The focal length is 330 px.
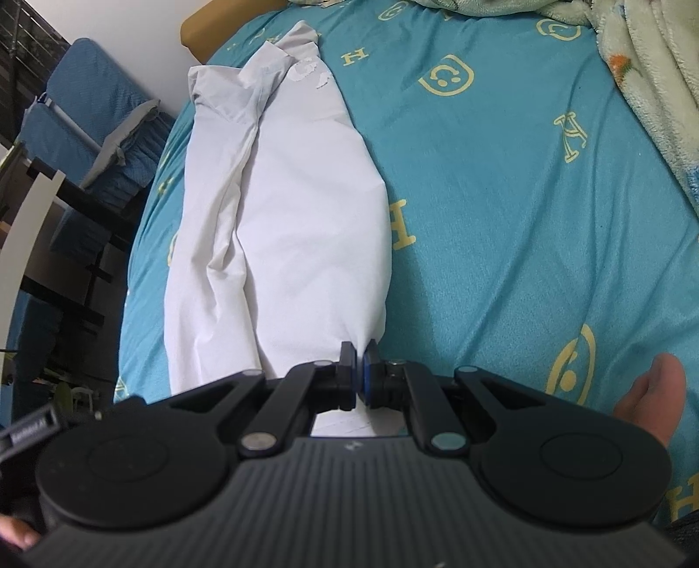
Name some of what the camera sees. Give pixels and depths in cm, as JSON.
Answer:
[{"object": "collar", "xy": [262, 74], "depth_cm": 43.8}]

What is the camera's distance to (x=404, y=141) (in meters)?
0.29

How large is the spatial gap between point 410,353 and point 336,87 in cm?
33.4

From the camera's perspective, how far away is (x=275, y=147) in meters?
0.36

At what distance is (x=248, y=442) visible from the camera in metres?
0.06

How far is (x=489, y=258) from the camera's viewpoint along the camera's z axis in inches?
8.40

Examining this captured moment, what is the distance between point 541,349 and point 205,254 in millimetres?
301

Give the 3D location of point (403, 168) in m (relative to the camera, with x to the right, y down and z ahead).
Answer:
(0.042, -0.090, 0.278)

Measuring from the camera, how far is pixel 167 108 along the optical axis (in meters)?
1.15

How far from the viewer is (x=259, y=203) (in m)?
0.32

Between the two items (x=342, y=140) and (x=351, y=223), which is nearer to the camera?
(x=351, y=223)

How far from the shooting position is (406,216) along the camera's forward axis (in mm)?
252

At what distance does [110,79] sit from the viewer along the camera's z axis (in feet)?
2.90

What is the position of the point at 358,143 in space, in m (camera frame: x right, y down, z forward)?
(0.002, -0.117, 0.284)

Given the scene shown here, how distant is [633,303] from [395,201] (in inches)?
7.97

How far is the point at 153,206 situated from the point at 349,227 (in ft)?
1.44

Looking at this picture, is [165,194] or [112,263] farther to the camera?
[112,263]
